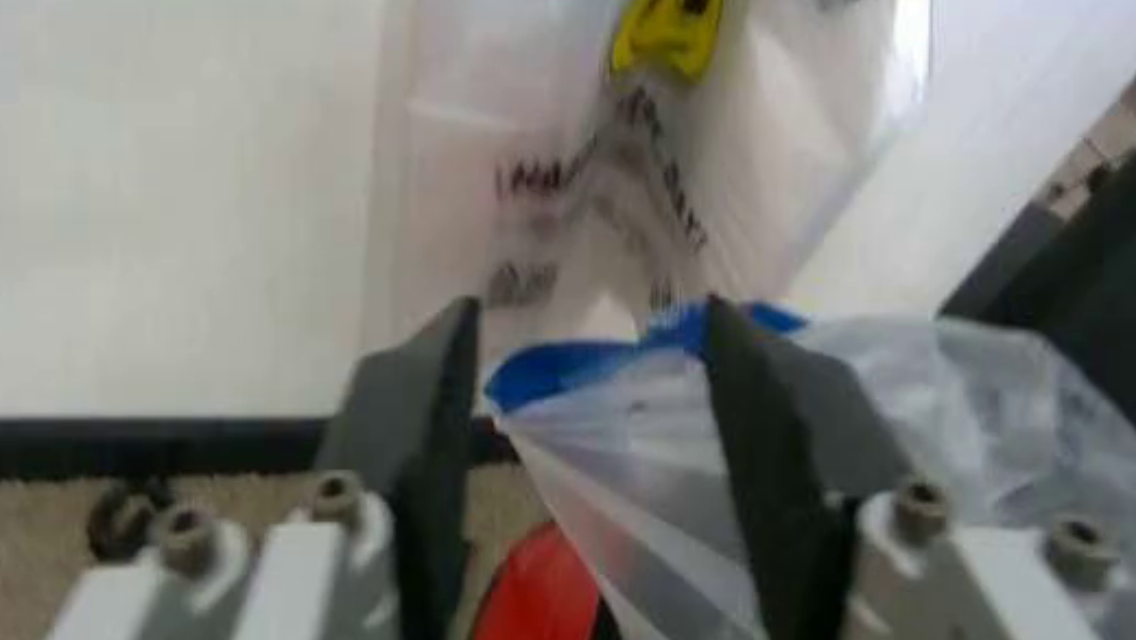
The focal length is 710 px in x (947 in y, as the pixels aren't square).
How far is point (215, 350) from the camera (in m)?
0.481
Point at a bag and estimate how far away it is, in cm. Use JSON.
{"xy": [671, 18], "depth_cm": 41.4}
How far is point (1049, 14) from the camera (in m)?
0.524
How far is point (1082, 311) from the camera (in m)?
0.724
